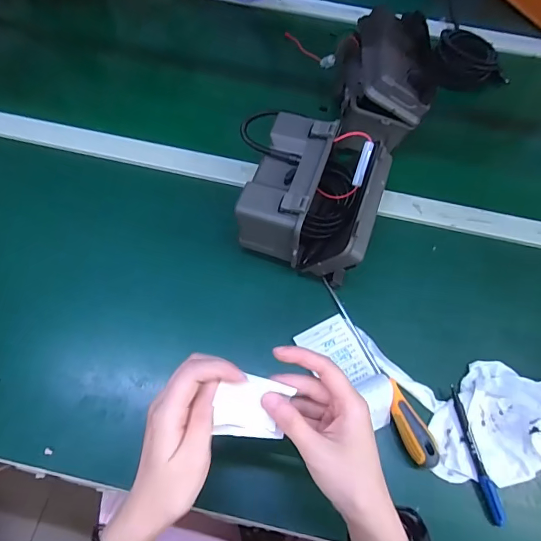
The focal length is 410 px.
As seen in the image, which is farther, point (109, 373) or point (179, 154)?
point (179, 154)

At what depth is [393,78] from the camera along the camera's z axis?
51.0cm

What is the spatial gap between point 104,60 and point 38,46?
13.1 centimetres

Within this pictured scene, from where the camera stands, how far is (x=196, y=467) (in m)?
0.29

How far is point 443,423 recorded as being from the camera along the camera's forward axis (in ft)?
1.47

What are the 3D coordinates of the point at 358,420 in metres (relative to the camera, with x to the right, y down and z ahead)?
(0.067, 0.115, 0.316)

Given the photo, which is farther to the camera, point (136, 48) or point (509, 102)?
point (136, 48)

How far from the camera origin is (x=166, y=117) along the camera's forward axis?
1.05 m

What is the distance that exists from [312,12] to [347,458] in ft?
2.69

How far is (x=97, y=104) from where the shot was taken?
0.99 m

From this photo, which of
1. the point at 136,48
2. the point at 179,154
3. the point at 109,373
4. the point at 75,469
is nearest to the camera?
the point at 75,469

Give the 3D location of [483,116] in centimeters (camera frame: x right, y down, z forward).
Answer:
(46.5, -33.6, 89.8)

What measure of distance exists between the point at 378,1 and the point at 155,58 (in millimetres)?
510

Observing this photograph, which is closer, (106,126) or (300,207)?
(300,207)

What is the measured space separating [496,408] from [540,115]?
809 millimetres

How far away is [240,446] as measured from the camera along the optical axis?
1.678 ft

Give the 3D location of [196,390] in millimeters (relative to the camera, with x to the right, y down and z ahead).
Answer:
(-54, 89, 304)

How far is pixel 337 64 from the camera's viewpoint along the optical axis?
64.5 centimetres

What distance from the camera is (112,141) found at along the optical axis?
2.312 feet

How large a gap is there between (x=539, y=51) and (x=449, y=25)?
17.4 cm

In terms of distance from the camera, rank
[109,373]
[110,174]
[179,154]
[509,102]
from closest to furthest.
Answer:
[109,373], [110,174], [179,154], [509,102]

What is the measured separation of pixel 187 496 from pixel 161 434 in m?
0.05

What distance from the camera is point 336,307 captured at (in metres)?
0.50
